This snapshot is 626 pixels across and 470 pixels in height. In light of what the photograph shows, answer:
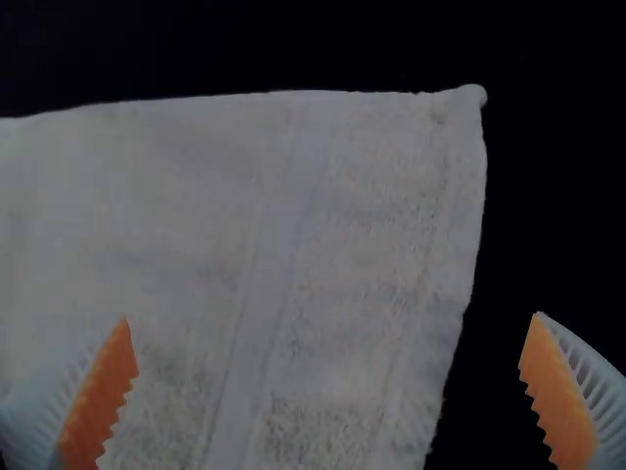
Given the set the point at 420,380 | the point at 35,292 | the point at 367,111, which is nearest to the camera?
the point at 420,380

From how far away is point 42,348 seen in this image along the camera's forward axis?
0.256m

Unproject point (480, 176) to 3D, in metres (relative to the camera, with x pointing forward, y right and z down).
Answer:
(0.187, 0.058, -0.025)

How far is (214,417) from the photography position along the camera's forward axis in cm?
20.0

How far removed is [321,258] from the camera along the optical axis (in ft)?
0.667

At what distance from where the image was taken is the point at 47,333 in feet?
0.844

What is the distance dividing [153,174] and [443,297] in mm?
155

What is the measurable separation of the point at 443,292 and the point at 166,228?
13.0 cm

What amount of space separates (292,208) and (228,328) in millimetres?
54

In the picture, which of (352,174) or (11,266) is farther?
(11,266)

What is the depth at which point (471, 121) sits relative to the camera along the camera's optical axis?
0.194m

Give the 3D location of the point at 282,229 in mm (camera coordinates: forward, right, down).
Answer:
(215, -15, -6)

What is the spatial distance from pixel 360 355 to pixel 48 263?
0.191 metres

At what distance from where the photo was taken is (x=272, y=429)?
188mm

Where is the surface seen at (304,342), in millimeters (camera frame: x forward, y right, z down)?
(195, -6, 35)

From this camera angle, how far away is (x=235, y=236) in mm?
223

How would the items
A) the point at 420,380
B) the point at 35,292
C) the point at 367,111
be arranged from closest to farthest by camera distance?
the point at 420,380 < the point at 367,111 < the point at 35,292

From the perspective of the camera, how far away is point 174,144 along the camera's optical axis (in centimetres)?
25.6

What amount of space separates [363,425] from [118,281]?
0.455 ft

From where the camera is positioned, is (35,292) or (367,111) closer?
(367,111)

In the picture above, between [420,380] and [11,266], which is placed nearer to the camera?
[420,380]

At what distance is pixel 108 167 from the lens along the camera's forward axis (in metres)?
0.272

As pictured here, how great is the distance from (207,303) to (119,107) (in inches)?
5.68
